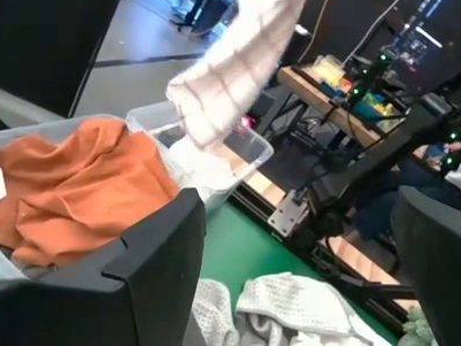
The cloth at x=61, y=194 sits 36.0 cm from the gripper's fingertips.
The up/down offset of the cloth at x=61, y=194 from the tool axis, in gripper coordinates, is 12.9 cm down.
